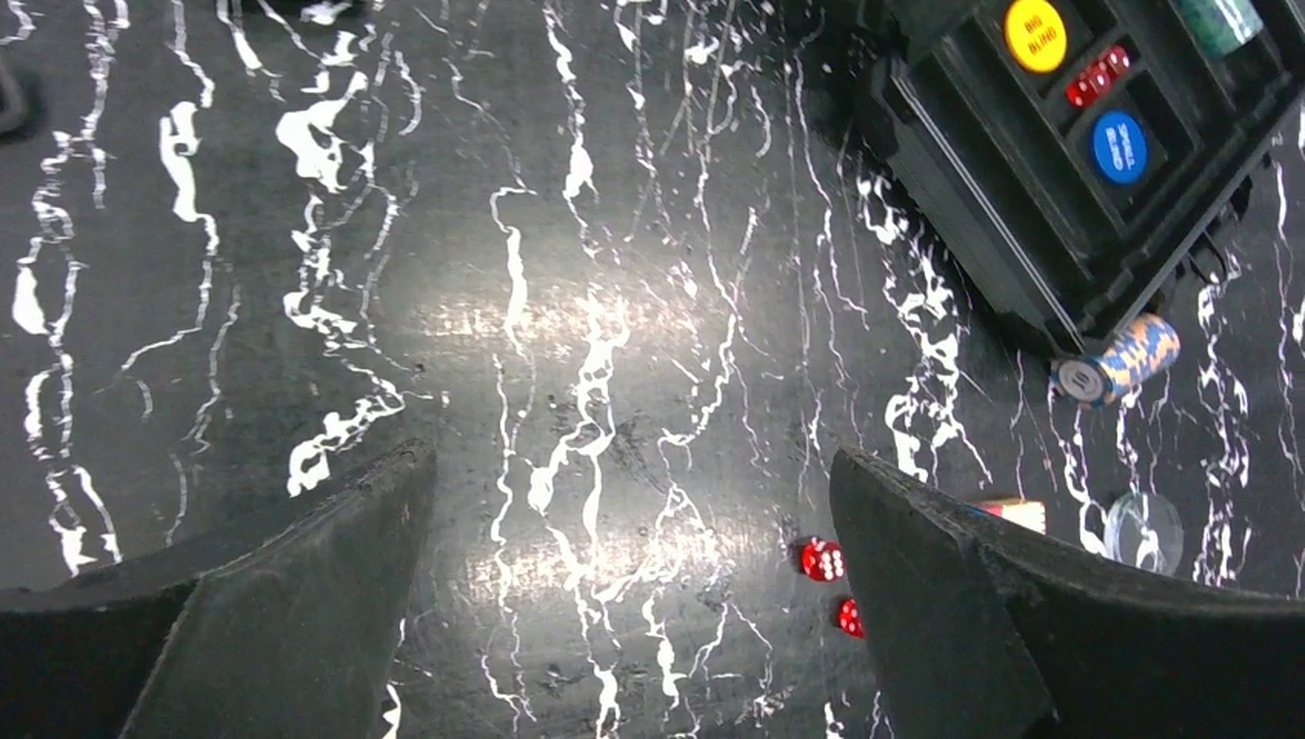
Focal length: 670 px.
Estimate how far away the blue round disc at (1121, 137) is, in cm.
46.5
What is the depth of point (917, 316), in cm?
40.6
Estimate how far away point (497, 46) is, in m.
0.33
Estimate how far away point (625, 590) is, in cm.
34.1
